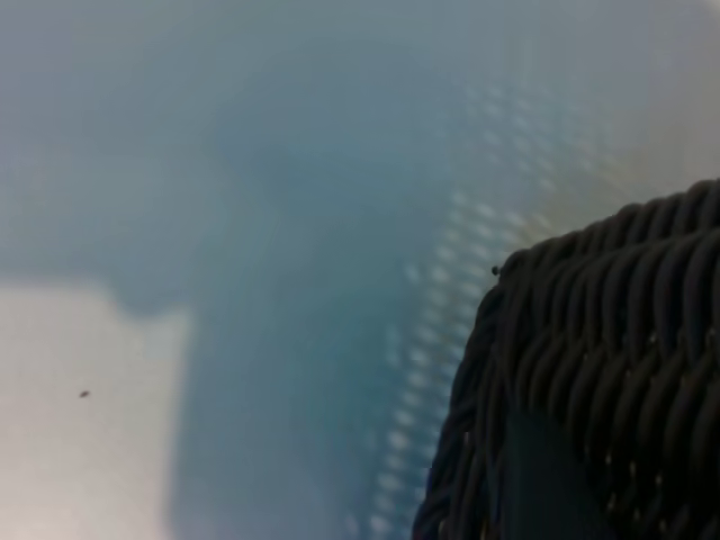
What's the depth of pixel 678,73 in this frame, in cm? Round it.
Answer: about 25 cm
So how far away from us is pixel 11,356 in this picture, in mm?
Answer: about 146 mm
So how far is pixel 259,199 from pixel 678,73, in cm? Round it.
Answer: about 20 cm
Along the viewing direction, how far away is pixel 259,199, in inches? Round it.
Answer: about 7 in
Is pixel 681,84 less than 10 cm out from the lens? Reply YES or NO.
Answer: NO
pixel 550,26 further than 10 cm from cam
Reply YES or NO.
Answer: YES
